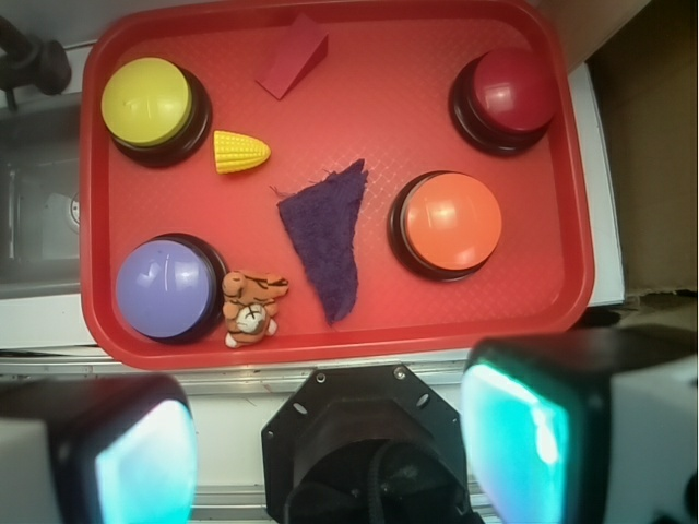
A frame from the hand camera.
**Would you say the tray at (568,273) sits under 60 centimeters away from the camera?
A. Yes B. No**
A.

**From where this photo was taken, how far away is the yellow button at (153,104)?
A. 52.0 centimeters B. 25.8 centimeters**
B.

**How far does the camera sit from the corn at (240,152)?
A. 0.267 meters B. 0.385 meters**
A.

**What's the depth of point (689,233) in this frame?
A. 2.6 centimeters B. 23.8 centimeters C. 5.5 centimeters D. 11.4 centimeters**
B.

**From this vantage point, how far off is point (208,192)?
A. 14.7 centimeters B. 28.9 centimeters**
B.

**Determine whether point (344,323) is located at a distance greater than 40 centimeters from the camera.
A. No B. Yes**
A.

